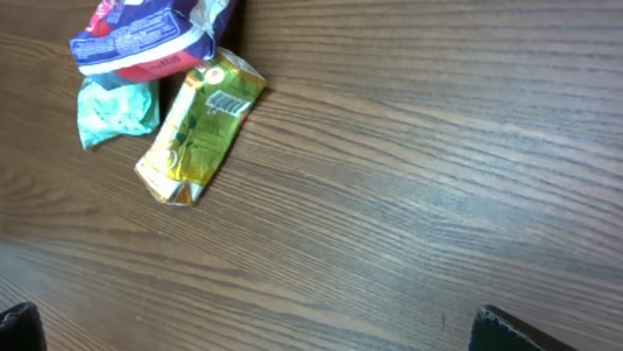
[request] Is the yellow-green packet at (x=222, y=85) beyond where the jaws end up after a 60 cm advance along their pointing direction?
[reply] No.
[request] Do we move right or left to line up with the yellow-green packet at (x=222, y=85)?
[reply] Left.
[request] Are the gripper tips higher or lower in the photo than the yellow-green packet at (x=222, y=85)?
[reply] Lower.
